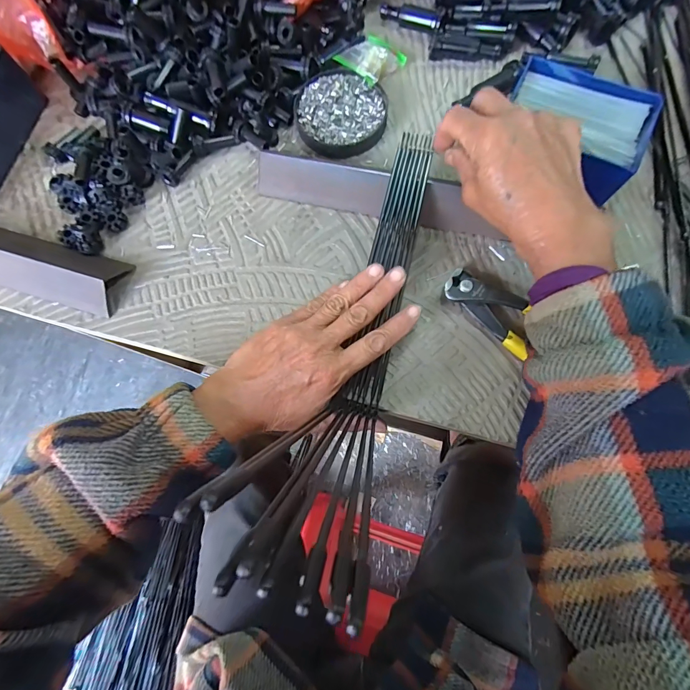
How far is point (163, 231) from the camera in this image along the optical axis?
332 millimetres

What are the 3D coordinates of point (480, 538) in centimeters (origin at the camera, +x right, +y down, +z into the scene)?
(15.4, 22.1, 42.7)

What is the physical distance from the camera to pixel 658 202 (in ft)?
1.058

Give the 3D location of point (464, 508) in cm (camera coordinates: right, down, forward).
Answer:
(14.5, 19.8, 45.3)

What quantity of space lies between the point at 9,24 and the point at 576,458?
22.64 inches

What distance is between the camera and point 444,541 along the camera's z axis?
44.9 cm

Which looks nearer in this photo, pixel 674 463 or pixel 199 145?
pixel 674 463

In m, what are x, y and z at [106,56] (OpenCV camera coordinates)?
(-0.225, -0.273, 0.354)

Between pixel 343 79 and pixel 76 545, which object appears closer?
pixel 76 545

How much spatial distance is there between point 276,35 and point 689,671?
20.03 inches

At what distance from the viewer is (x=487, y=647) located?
38.7 centimetres

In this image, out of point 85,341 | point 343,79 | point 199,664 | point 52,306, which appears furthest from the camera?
point 85,341

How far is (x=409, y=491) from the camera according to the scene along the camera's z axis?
1.020 metres

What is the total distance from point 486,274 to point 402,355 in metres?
0.100

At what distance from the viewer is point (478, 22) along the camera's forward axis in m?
0.359

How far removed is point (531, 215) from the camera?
23.6cm

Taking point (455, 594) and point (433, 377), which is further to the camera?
point (455, 594)

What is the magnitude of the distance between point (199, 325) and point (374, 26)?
1.164 feet

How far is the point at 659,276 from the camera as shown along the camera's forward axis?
0.309 metres

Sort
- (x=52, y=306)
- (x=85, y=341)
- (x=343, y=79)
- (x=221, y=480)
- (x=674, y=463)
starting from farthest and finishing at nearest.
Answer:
(x=85, y=341), (x=343, y=79), (x=52, y=306), (x=221, y=480), (x=674, y=463)

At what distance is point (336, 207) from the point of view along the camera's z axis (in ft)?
1.092

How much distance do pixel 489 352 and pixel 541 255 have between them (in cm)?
8.5

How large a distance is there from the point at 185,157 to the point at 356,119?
161 mm
